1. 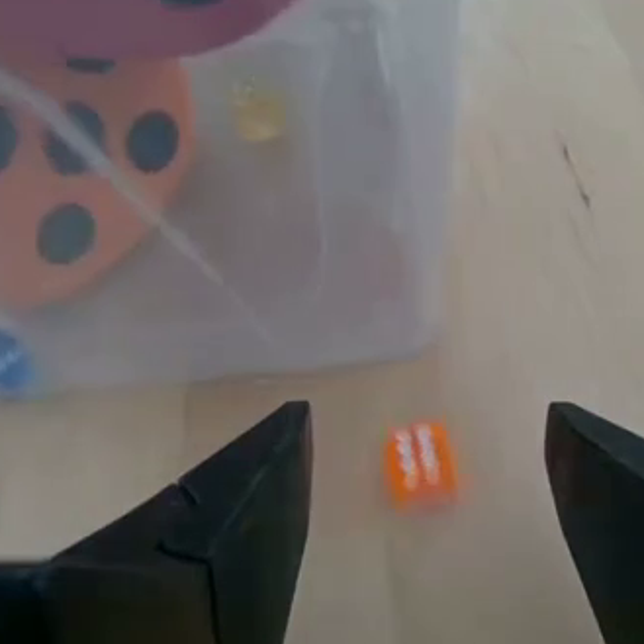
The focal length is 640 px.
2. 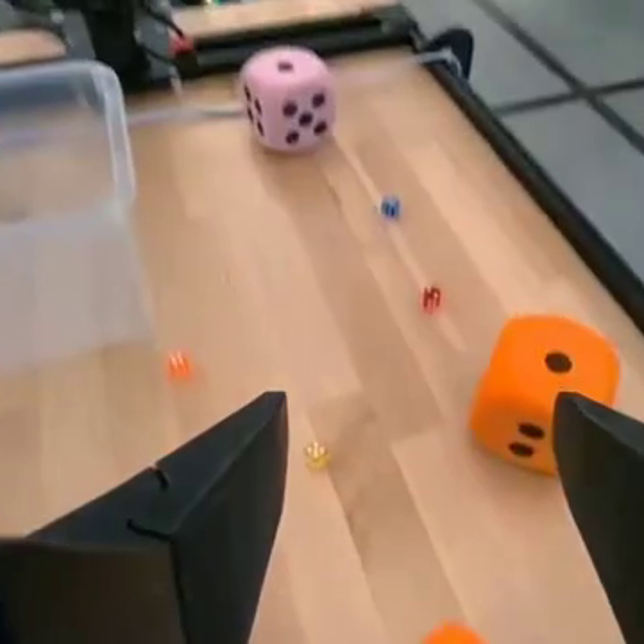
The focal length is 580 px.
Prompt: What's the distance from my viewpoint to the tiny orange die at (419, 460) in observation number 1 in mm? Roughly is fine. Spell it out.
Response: one hundred forty-six millimetres

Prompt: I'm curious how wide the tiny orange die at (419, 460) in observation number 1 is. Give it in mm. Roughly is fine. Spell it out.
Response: sixteen millimetres

